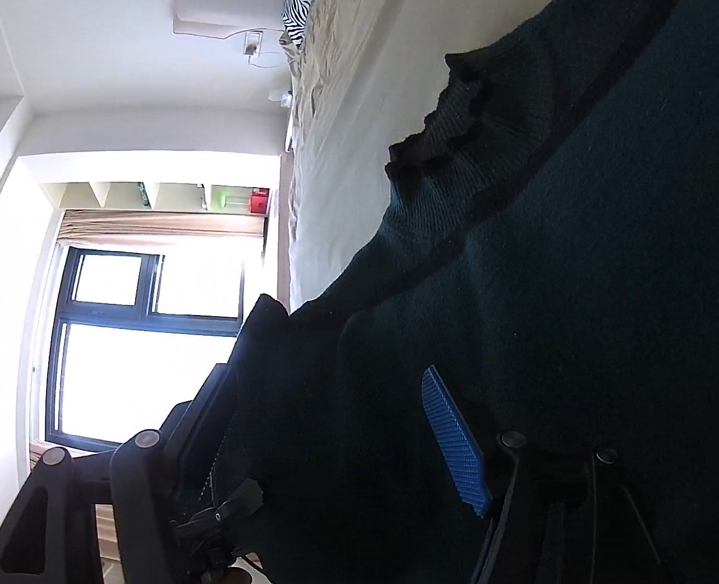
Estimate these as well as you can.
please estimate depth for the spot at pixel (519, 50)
0.14 m
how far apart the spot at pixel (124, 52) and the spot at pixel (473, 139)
2.27 m
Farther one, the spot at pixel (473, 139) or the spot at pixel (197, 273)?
the spot at pixel (197, 273)
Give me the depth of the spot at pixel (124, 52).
1.32 m
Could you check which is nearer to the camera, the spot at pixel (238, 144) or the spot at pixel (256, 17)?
the spot at pixel (256, 17)
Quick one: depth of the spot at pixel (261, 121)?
2.03 m
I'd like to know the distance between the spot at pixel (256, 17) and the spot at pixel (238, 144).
0.90 m
